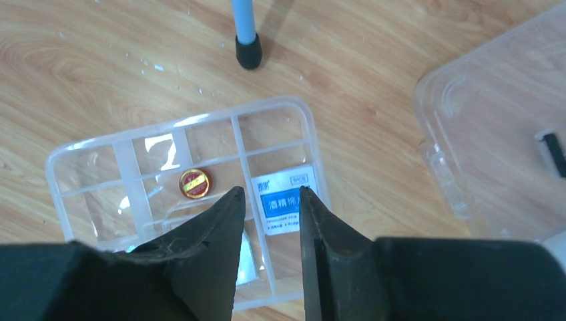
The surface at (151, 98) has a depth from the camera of 9.1 inches.
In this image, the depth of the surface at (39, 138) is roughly 9.2 inches.
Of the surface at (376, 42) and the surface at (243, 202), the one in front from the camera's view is the surface at (243, 202).
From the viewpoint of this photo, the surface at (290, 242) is 9.7 inches away.
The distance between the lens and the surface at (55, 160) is 9.2 inches.
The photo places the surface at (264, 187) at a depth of 9.1 inches.
